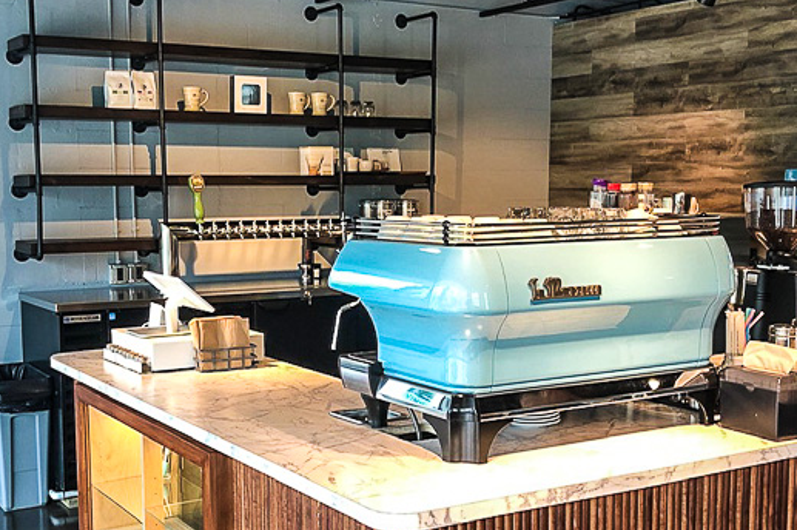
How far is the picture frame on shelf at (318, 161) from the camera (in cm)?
736.7
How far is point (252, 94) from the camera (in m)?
7.11
